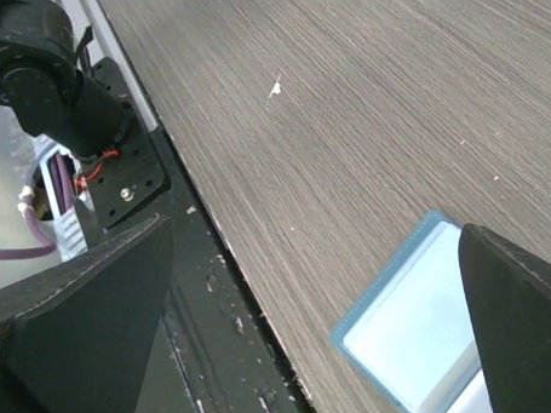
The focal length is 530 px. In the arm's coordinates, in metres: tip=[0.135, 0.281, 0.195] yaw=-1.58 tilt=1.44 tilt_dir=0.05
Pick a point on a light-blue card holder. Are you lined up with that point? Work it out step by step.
Light-blue card holder: at (402, 333)
Going straight down, the gripper lands at: (441, 354)
Offset right in the picture ≈ -0.020 m
Offset up in the picture ≈ 0.013 m
Picture right, in the arm's axes = (cos(yaw), sin(yaw)) = (cos(-1.58), sin(-1.58)) = (-0.009, -1.000)
Picture up, in the arm's axes = (-sin(yaw), cos(yaw)) = (1.000, -0.009)
Move = offset right × picture right + offset up × picture up = -0.020 × (-0.009, -1.000) + 0.013 × (1.000, -0.009) = (0.013, 0.020) m
New position = tip + move = (0.135, 0.281) + (0.013, 0.020) = (0.148, 0.301) m
Length of the move = √(0.013² + 0.020²) = 0.024 m
Lined up (within 0.02 m)? 0.024 ≥ 0.02, so no
